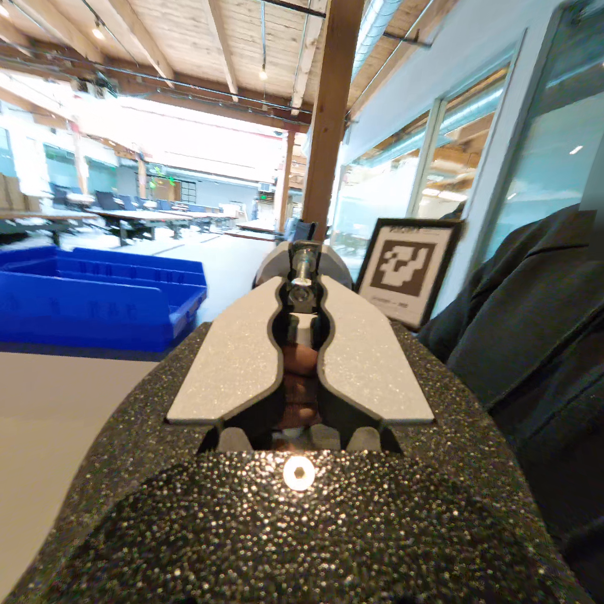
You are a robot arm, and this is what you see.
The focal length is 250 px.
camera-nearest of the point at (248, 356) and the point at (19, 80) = the point at (248, 356)
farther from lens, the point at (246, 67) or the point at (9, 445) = the point at (246, 67)
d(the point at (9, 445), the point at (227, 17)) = 5113 millimetres
